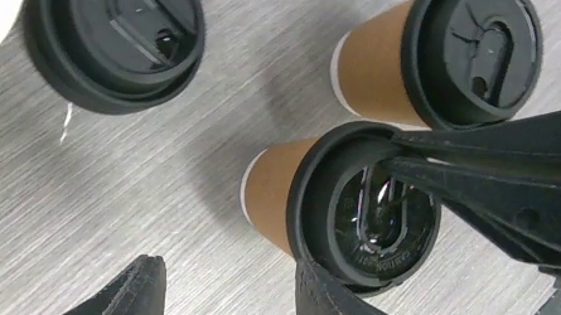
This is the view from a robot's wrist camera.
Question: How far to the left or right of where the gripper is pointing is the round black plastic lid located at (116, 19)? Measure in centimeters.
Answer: left by 5.2 centimeters

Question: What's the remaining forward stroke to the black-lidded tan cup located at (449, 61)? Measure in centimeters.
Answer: 12.4 centimeters

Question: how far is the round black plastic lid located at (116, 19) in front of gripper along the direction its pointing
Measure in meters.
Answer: 0.131 meters

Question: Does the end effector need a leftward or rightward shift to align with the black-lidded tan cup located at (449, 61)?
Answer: right

